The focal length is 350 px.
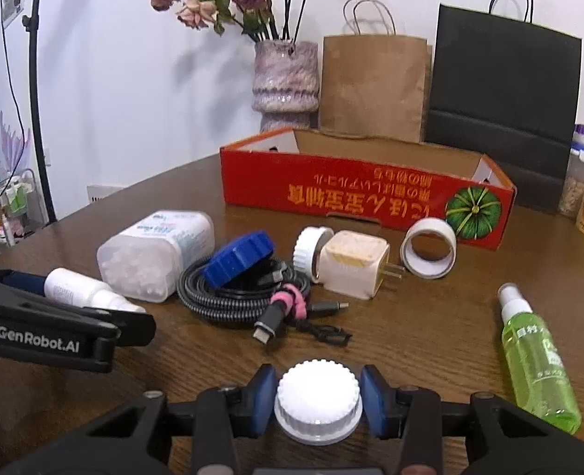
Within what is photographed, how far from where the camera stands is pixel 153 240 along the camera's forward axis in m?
0.236

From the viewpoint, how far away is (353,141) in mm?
560

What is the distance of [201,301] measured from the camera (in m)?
0.206

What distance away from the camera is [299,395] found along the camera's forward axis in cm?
12.0

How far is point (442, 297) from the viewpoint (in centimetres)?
24.6

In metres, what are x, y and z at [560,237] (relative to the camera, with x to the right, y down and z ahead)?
(0.374, -0.015, 0.379)

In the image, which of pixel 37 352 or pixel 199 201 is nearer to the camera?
pixel 37 352

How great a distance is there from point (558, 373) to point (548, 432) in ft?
0.357

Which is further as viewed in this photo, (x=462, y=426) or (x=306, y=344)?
(x=306, y=344)

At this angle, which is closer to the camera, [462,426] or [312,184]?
[462,426]

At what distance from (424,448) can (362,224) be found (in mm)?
319

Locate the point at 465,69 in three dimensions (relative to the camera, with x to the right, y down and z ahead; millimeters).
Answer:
(274, -289, 470)

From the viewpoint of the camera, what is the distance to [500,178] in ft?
1.153

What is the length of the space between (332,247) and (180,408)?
0.175 m

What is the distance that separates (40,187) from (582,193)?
2061 millimetres

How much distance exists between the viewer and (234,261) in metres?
0.222

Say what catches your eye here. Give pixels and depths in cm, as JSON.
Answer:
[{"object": "red box", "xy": [364, 192], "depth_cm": 35.5}, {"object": "white cap", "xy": [318, 399], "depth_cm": 11.7}, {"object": "green bottle", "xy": [538, 364], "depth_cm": 13.8}]

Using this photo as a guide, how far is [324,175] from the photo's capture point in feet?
1.188
